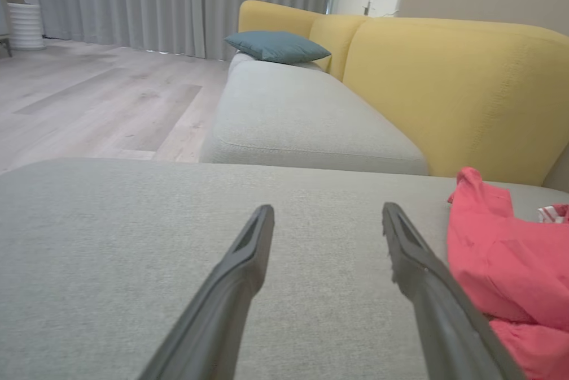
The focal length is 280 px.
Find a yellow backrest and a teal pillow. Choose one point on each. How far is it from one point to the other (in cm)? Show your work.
Yellow backrest: at (480, 86), depth ~ 62.8 cm
Teal pillow: at (279, 47), depth ~ 154.7 cm
Offset across the image ~ 83.7 cm
Depth offset = 154.7 - 62.8 = 91.9 cm
Distance = sqrt(offset across the image**2 + depth offset**2) = sqrt(83.7**2 + 91.9**2) = 124.3 cm
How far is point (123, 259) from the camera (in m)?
0.23
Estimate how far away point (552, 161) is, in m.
0.72
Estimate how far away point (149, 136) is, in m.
1.26
